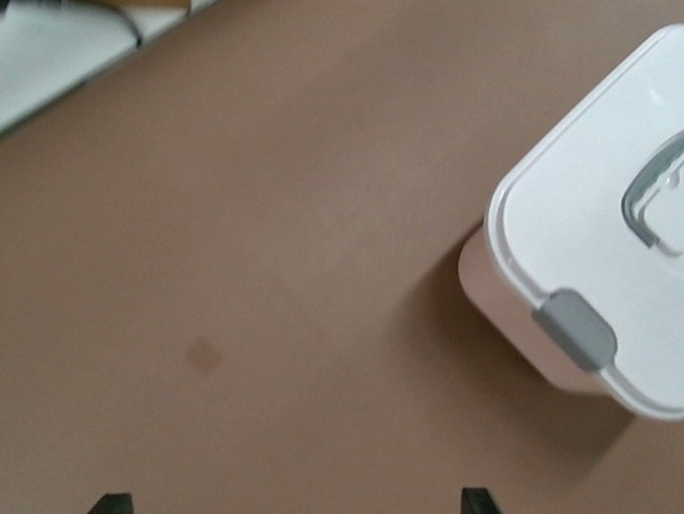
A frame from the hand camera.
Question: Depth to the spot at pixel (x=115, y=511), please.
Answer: Depth: 13.3 centimeters.

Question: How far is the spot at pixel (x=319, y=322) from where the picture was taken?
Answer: 53.1 centimeters from the camera.

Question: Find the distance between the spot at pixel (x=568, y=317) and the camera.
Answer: Around 41.1 centimeters.

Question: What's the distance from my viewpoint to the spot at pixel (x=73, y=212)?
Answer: About 51.8 centimeters from the camera.

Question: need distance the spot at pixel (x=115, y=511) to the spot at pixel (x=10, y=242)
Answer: About 44.8 centimeters.

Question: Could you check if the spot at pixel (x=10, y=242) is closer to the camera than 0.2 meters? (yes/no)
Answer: no

